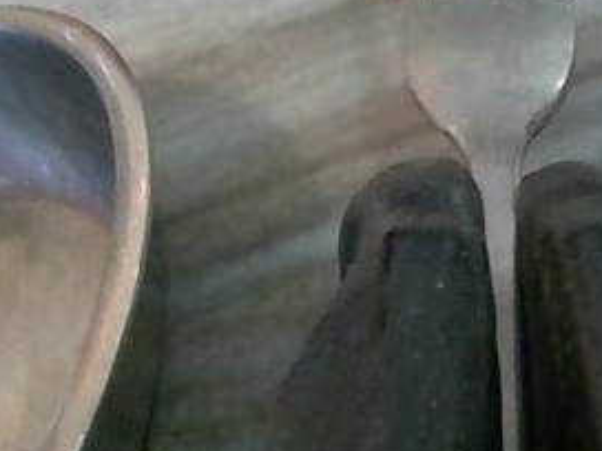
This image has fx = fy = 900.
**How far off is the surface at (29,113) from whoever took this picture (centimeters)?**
16.3 centimeters

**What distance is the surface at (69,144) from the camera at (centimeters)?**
15.8 centimeters

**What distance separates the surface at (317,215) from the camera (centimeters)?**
13.4 centimeters

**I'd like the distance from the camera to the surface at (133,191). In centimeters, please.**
11.3 centimeters

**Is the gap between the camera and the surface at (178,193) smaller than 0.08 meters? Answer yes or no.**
No

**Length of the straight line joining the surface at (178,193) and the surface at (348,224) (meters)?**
0.058 meters

